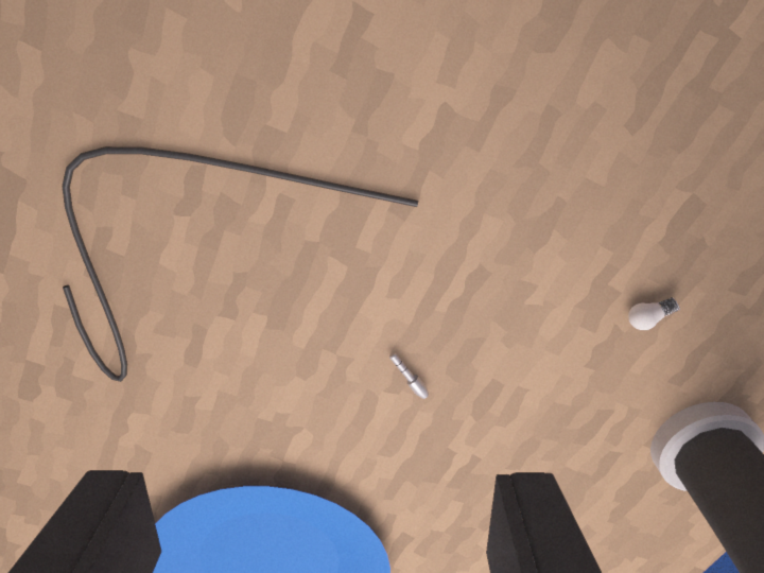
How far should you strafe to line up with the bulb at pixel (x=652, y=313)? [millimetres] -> right 213 mm
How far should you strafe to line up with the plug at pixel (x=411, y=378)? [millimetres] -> right 34 mm
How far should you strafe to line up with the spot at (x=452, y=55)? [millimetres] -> right 55 mm
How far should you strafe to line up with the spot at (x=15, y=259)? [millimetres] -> left 260 mm
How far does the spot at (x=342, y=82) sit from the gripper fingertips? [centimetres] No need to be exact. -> around 30 cm
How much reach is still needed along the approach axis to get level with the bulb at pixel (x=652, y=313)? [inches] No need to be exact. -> around 11 in
